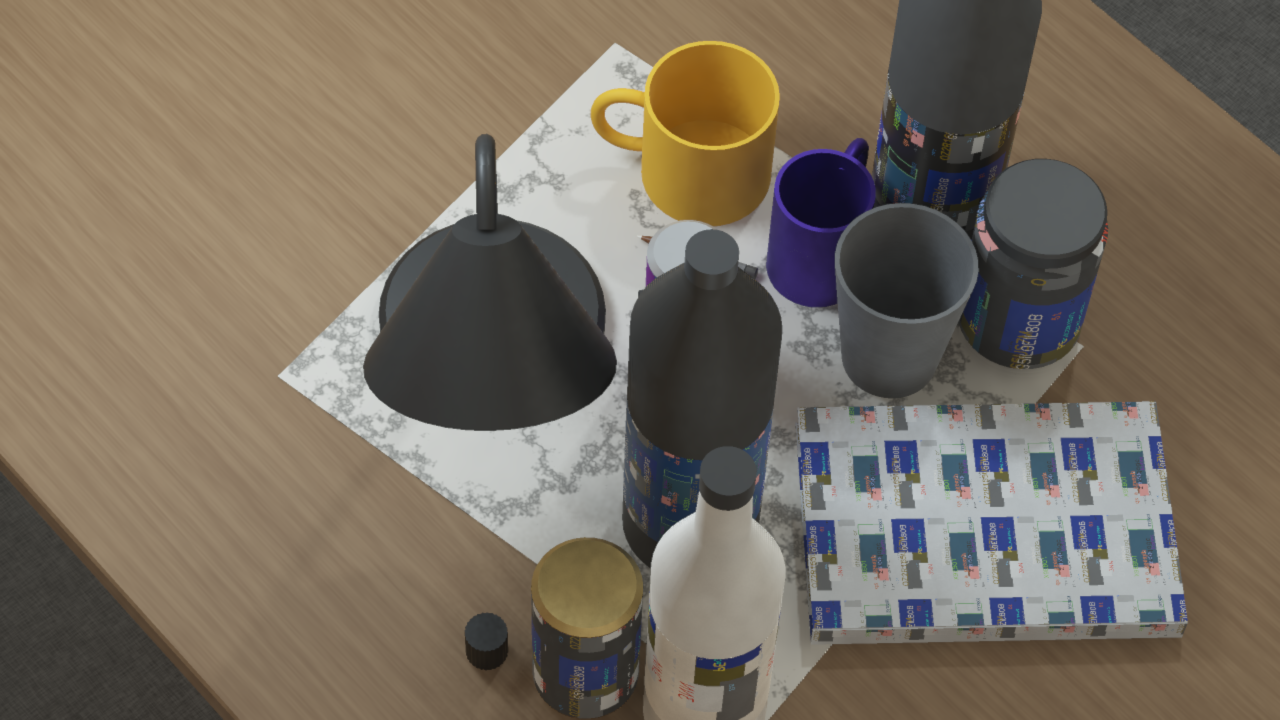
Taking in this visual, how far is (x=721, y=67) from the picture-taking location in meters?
2.01

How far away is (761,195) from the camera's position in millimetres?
2025

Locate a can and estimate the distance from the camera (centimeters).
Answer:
[586, 627], 172.8 centimeters

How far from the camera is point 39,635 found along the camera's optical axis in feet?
8.78

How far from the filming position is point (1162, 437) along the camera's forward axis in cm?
194.6

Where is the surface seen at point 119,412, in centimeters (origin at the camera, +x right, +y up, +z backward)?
(-34.0, -3.4, -193.7)

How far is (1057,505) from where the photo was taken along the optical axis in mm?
1892

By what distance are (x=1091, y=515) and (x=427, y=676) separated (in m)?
0.43

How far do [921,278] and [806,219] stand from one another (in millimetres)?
107

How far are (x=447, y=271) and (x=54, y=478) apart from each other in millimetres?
364

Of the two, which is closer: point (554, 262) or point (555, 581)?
point (555, 581)

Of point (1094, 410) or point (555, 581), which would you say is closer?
point (555, 581)

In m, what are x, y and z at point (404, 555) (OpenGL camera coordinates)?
(-0.150, -0.124, -1.887)

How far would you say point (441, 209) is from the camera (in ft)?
6.65

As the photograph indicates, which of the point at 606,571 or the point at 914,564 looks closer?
the point at 606,571

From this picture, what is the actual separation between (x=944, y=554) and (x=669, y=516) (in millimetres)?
185

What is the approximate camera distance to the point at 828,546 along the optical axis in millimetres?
1873

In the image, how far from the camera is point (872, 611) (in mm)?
1850

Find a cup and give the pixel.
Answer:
[901, 283]
